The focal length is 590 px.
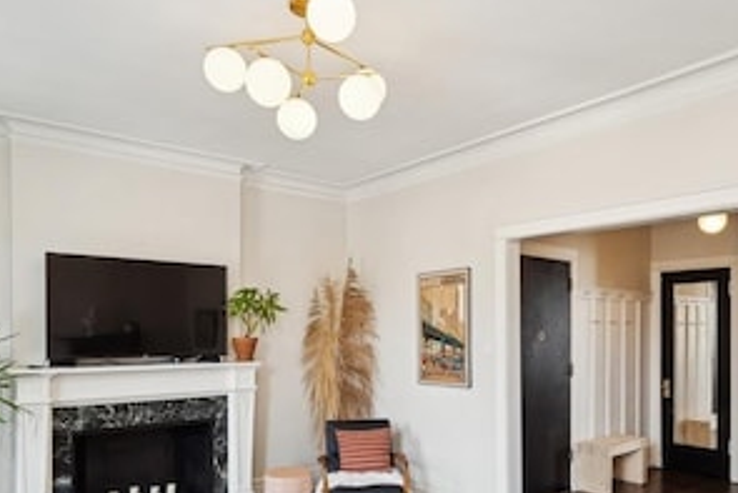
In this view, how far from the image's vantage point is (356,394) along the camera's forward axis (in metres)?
5.27

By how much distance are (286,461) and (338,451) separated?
874 millimetres

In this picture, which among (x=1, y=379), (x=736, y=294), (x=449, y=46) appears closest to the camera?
(x=449, y=46)

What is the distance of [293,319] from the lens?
17.7 ft

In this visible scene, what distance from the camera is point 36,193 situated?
169 inches

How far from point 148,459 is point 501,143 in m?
3.51

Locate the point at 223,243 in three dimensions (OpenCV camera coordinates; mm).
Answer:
(-1126, 33, 4924)

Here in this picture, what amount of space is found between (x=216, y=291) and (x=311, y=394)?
4.36 feet

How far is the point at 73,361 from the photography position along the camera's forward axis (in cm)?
414

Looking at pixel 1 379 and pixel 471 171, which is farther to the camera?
pixel 471 171

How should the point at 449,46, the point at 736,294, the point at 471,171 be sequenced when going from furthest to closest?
the point at 736,294
the point at 471,171
the point at 449,46

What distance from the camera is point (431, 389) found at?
4743 mm

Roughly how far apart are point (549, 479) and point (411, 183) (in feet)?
9.27

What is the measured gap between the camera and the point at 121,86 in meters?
3.67

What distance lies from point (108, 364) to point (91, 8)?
7.92 feet

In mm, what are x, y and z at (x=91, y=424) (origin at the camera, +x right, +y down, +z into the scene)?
(-1855, 1238, 4069)

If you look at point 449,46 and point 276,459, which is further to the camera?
point 276,459

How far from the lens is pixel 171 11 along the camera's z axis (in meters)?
2.82

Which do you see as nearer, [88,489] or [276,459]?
[88,489]

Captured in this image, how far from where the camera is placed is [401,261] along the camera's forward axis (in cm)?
515

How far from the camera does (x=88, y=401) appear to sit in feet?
13.4

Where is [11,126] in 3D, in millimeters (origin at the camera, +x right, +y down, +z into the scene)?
(-2281, -718, 4236)

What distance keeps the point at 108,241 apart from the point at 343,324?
199 cm
